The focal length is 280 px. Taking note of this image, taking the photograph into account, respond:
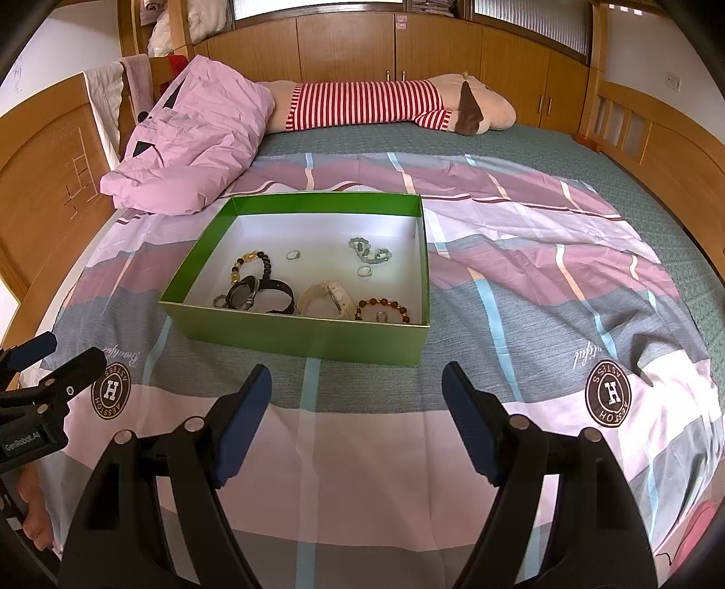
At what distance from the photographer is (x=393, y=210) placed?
361mm

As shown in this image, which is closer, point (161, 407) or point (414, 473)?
point (414, 473)

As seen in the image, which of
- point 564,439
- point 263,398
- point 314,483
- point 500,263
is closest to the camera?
point 564,439

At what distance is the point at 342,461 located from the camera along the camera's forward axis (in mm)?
208

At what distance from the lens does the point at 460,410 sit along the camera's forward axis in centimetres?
9.1

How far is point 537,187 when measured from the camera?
1.690ft

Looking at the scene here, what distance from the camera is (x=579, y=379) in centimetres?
22.7

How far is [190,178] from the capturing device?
0.457 metres

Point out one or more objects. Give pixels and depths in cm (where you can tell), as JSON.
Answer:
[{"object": "sheet", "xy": [521, 289]}, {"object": "box", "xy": [308, 337], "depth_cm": 24.4}]

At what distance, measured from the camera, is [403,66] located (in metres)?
0.841

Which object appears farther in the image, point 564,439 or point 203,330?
point 203,330

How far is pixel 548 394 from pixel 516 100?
1331 millimetres

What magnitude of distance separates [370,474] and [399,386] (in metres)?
0.088

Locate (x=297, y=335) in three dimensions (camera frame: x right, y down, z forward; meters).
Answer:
(-0.056, 0.037, 0.245)

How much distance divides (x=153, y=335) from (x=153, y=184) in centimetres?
33.9

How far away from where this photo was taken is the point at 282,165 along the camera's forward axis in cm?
59.3

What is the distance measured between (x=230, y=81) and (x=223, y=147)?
255mm

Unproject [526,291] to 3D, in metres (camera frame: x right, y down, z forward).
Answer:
(0.215, -0.004, 0.314)
